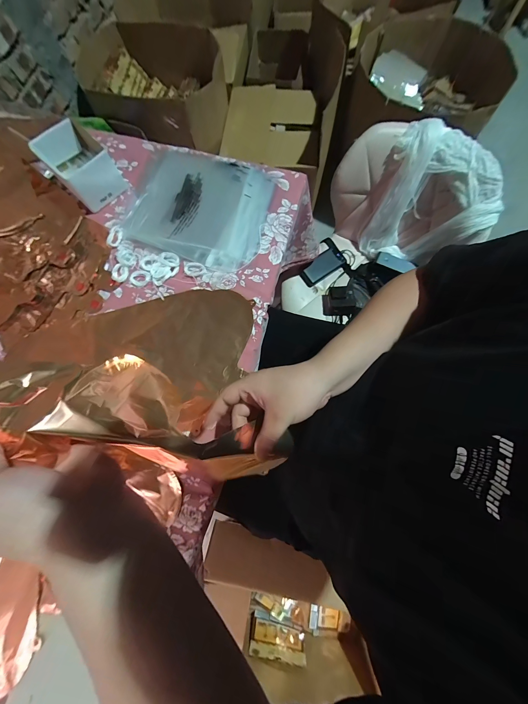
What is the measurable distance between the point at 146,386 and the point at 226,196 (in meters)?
0.405

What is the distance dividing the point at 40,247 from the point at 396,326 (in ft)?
2.102

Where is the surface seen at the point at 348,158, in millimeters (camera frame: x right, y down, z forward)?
(222, -509, 678)

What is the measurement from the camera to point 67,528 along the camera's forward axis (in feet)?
0.602

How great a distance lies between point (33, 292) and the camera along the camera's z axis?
0.461m

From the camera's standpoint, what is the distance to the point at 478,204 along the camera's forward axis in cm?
61.6

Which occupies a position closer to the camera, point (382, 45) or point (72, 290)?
point (72, 290)

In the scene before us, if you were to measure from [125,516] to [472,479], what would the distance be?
0.907 feet

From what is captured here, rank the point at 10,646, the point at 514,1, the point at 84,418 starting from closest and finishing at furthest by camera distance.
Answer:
the point at 84,418 → the point at 10,646 → the point at 514,1

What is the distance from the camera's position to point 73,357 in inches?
17.27

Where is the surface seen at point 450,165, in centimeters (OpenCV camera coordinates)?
(44.3, -44.3, 61.3)

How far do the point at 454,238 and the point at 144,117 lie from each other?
1.135 metres

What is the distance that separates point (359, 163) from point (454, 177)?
0.761 feet

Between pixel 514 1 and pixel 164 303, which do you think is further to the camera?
pixel 514 1

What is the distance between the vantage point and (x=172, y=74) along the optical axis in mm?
1147

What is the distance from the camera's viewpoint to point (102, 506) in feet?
0.675

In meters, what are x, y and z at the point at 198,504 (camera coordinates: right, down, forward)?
(-0.099, 0.230, 0.389)

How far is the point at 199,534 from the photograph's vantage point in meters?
0.381

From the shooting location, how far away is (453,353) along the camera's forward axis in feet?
0.819

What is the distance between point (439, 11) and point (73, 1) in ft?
4.218

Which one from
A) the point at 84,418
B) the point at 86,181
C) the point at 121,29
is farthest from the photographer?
the point at 121,29

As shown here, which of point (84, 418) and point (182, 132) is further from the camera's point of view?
point (182, 132)

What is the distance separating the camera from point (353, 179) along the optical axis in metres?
0.713
